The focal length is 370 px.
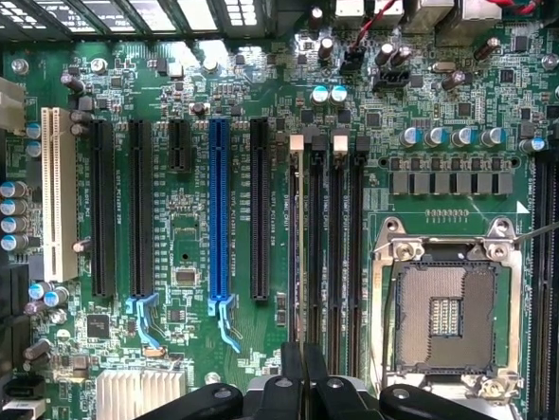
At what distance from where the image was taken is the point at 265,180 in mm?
189

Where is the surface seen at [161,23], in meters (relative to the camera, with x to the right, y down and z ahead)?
(-0.056, -0.089, 0.177)

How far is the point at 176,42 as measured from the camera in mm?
192

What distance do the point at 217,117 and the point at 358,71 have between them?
0.249 feet

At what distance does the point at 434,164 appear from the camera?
0.191 metres

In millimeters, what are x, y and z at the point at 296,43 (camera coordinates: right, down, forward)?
(8, -85, 191)

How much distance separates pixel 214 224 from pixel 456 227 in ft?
0.404

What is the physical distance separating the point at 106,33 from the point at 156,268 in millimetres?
122

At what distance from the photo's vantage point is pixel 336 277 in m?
0.192

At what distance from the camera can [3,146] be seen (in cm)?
19.2

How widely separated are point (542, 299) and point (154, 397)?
205 mm

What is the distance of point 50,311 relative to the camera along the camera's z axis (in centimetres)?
19.5

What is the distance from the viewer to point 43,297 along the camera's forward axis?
7.50 inches

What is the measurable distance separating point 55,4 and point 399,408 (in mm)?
200

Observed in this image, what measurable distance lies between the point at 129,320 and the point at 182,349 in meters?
0.032

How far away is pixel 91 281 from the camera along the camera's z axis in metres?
0.186

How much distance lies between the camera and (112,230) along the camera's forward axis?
0.192 metres

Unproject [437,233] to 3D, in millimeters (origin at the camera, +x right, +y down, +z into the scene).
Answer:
(81, 12, 192)
